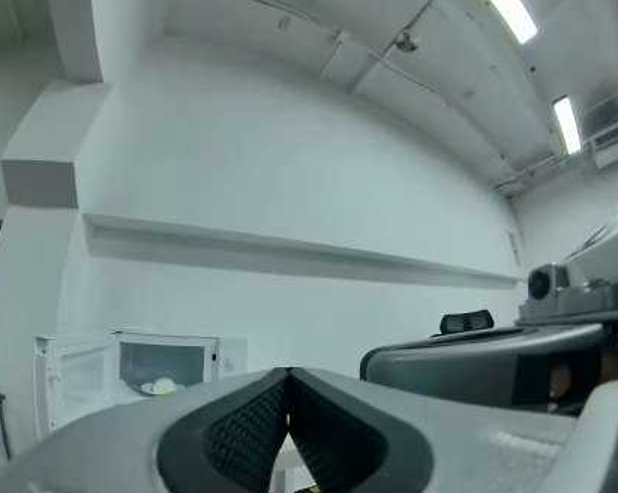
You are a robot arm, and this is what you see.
Measured from the camera, is the surface at (329,325) farther than the surface at (378,138)? (Y/N)
Answer: N
camera to the surface at (257,89) longer than camera to the surface at (194,168)? (Y/N)
Answer: Y
Find out if the surface at (111,179) is farther than 300 millimetres from the camera
(Y/N)
Answer: Y
Which is closer: the surface at (201,256), the surface at (186,339)? Reply in plain English.
Answer: Between the surface at (186,339) and the surface at (201,256), the nearer to the camera turns out to be the surface at (186,339).
Work out how far the surface at (329,325) is from the surface at (257,89). Reply in plain English.
Answer: The surface at (329,325) and the surface at (257,89) are 1700 millimetres apart.
Can you measure the surface at (186,339) to the surface at (194,168)? Reply in plain English.
Answer: The surface at (186,339) and the surface at (194,168) are 831 millimetres apart.
I want to know how far the surface at (201,256) is from the surface at (111,179). Reply in plain English.
Answer: The distance separating the surface at (201,256) and the surface at (111,179) is roughly 588 millimetres.
